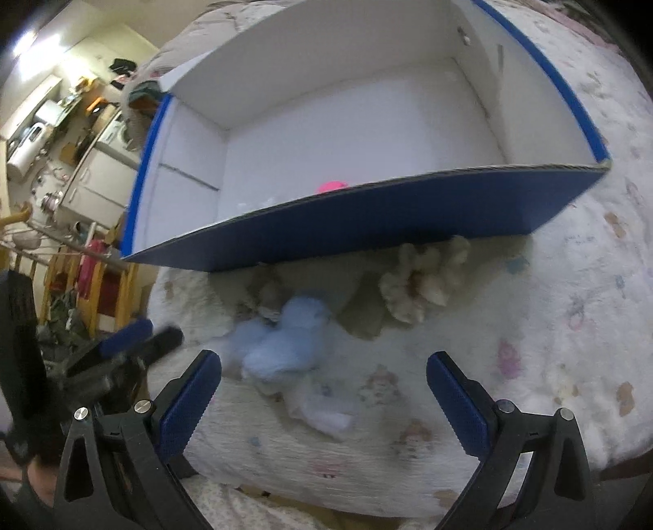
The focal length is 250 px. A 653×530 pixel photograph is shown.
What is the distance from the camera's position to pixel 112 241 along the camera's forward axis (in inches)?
59.92

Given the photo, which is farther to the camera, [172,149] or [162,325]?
[162,325]

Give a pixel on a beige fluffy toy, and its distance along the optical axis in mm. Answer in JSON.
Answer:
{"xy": [425, 281], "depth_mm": 147}

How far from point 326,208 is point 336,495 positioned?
0.212 meters

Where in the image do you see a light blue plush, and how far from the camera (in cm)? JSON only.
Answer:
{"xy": [294, 338], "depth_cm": 15.0}

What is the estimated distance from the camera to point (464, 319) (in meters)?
0.153

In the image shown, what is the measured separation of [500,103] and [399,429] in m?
0.260

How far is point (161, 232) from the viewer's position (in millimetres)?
219

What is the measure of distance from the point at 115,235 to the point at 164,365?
2037mm

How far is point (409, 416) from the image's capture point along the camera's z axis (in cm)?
14.9

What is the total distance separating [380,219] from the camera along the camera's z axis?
0.118 m

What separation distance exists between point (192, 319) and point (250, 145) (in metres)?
0.234

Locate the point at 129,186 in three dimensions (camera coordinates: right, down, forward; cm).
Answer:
(-208.1, -102.5, 192.3)

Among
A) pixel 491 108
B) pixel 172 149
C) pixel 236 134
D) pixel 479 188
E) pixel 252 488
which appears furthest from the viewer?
pixel 236 134

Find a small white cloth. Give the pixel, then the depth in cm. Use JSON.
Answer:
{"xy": [327, 412], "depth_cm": 16.0}

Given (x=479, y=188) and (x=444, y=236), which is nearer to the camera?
(x=479, y=188)

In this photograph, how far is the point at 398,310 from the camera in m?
0.162

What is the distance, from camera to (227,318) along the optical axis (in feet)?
0.816

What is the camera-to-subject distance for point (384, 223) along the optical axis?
0.125m

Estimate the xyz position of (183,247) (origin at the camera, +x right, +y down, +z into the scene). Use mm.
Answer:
(-96, -24, 149)
